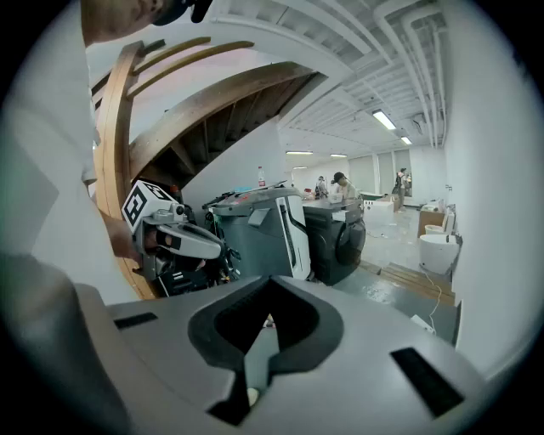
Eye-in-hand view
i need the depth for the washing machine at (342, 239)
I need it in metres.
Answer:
1.073 metres.
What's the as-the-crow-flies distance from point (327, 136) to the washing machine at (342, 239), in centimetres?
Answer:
Close to 409.1 centimetres.
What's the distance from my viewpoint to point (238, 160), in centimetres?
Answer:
196.4 centimetres or so.
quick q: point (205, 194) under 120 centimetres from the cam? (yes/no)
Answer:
no
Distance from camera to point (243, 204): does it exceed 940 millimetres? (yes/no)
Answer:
no
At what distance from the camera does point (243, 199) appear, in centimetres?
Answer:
That's 79.1 centimetres.
